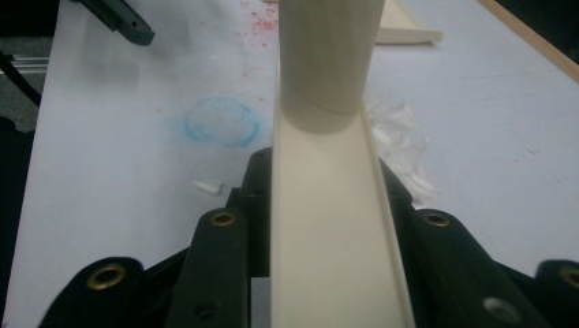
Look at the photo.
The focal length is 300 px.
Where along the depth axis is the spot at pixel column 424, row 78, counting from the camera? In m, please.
About 0.274 metres.
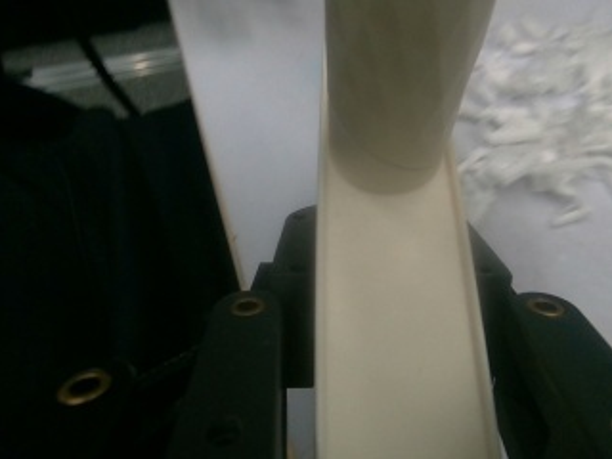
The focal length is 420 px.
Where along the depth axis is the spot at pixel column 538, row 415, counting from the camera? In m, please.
About 0.059 metres.
